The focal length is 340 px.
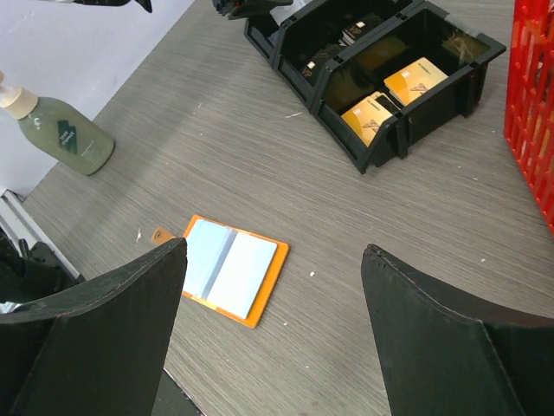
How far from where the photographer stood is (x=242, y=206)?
1.505 feet

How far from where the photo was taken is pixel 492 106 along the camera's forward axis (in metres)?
0.391

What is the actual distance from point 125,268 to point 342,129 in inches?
13.45

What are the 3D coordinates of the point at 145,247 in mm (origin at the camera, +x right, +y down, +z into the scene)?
(-192, 58, 491)

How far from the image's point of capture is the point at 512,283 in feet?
1.016

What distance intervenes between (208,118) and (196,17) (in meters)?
0.302

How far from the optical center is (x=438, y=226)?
1.167ft

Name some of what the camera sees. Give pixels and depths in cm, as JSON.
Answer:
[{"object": "green pump bottle", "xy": [62, 132], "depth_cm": 53.3}]

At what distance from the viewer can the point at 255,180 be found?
470 millimetres

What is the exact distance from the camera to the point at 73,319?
0.068 meters

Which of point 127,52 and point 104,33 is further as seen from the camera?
point 127,52

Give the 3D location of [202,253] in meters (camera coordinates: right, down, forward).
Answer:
(-0.098, 0.059, 0.439)

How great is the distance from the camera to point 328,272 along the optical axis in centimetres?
37.8

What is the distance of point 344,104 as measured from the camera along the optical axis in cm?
44.8

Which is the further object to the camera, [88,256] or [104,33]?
[104,33]

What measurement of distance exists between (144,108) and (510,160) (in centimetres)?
59.3

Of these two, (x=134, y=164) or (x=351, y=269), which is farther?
(x=134, y=164)

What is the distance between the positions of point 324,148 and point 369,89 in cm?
9.7
